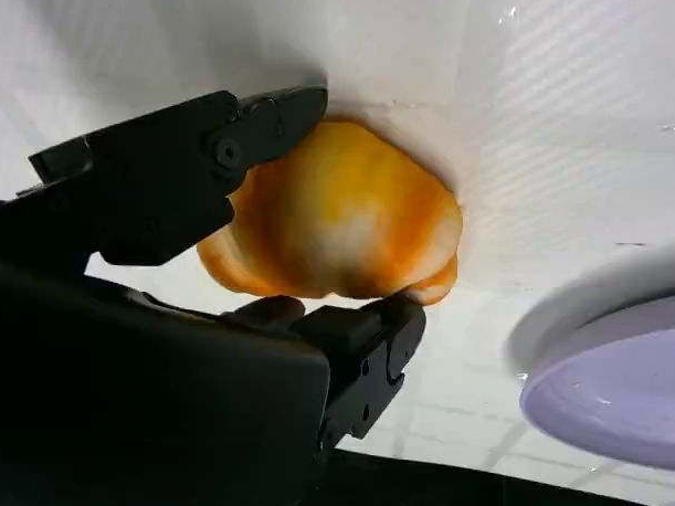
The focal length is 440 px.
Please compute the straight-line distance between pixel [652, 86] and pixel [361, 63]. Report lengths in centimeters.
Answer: Approximately 7.8 cm.
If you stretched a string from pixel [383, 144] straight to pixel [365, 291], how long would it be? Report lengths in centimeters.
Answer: Approximately 4.7 cm.
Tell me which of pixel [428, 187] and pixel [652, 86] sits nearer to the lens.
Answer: Pixel [652, 86].
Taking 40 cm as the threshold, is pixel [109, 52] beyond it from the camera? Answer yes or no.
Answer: No.
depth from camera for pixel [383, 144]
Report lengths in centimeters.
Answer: Approximately 13.8 cm.
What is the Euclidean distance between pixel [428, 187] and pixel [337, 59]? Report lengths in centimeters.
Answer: Approximately 4.9 cm.
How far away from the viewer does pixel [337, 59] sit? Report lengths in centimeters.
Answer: Approximately 12.8 cm.
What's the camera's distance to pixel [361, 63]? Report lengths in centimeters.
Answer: Approximately 12.7 cm.
